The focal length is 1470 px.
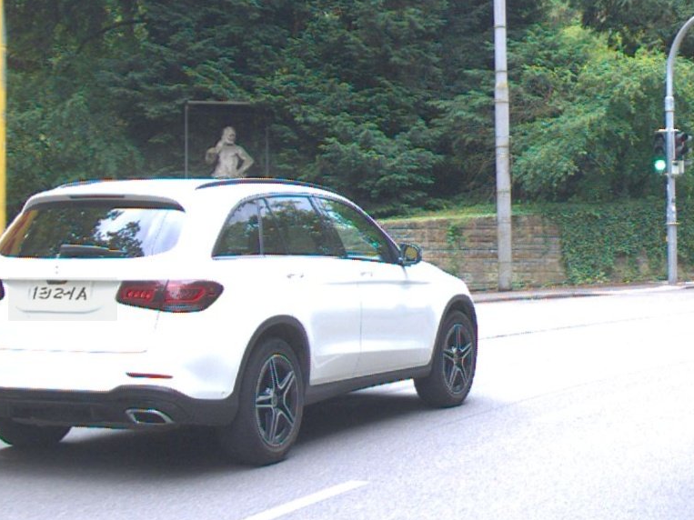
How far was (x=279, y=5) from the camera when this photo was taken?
35.2m

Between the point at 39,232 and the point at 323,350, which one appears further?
the point at 323,350

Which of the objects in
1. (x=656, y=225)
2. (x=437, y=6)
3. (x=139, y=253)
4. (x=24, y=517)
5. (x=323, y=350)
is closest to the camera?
(x=24, y=517)

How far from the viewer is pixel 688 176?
124 ft

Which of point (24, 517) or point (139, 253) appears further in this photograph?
point (139, 253)

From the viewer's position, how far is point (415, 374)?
429 inches

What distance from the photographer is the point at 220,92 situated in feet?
114

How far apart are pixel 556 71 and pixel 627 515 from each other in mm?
27740

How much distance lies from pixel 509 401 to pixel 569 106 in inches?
910

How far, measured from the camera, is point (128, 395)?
7.88 m

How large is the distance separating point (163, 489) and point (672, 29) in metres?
30.3

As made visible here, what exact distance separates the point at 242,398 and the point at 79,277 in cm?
116

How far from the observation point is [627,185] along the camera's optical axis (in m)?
33.6

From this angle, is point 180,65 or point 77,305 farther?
point 180,65

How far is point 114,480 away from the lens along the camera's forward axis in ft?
27.9

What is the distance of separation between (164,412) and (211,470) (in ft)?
2.16

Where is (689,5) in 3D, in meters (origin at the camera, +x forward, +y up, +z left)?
(37.17, 6.30, -8.84)

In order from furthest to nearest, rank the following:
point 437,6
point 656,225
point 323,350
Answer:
point 437,6 → point 656,225 → point 323,350

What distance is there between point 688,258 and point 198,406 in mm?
26364

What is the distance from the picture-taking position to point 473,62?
3754 centimetres

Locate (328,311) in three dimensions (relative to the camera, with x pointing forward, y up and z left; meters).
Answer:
(9.48, -0.31, 0.11)

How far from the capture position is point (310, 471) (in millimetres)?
8681

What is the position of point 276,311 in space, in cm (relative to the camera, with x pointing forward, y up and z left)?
(882, -28, 41)
